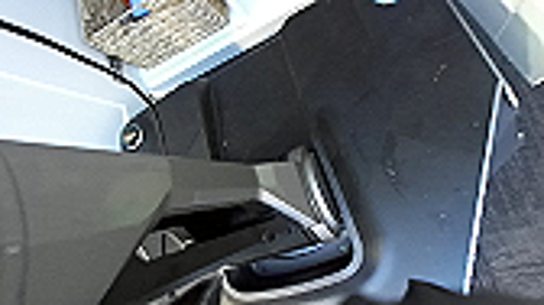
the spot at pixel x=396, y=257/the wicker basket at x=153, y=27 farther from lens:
wicker basket at x=153, y=27
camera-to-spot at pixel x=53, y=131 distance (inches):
22.7
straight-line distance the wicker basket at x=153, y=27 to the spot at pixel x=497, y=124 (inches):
27.5
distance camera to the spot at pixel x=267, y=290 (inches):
15.4
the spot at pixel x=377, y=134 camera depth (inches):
15.1
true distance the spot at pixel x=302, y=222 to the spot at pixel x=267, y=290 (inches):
6.0
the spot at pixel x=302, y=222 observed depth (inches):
11.7
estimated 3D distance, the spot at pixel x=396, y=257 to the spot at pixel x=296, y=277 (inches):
5.5
